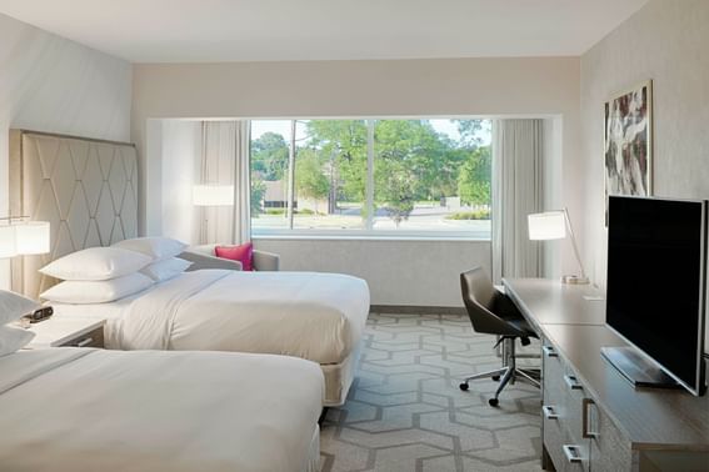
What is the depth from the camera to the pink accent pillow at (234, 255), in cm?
585.9
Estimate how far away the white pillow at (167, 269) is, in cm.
439.8
